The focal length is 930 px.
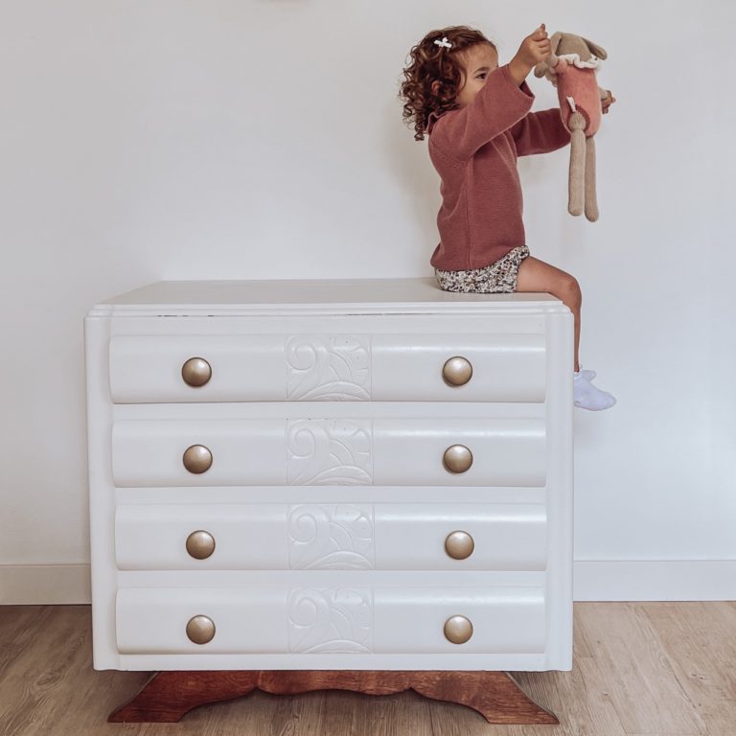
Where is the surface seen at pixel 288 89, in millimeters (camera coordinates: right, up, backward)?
(-167, 589, -1967)

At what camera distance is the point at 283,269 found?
6.66ft

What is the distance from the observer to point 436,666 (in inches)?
62.5

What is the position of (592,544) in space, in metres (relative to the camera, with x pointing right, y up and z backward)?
(0.51, -0.40, -2.09)

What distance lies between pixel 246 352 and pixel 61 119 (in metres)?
0.81

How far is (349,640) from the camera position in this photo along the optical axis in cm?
157

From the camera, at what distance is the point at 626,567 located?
2.08 meters

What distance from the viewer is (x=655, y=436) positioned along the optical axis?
81.3 inches

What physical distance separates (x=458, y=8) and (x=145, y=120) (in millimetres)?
701

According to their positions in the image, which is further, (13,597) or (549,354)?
(13,597)

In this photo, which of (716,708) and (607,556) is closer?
(716,708)

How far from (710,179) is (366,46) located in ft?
2.57

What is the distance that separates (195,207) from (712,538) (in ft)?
4.46

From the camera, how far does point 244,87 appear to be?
1.97m

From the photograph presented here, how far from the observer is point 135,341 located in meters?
1.55

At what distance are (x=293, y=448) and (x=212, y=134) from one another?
0.79 m

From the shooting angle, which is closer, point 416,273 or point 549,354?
point 549,354

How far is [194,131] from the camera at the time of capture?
1.99 meters

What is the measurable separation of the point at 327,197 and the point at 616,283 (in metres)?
0.65

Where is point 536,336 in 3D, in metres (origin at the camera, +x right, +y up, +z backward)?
(0.28, 0.05, -1.54)

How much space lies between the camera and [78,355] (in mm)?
2064
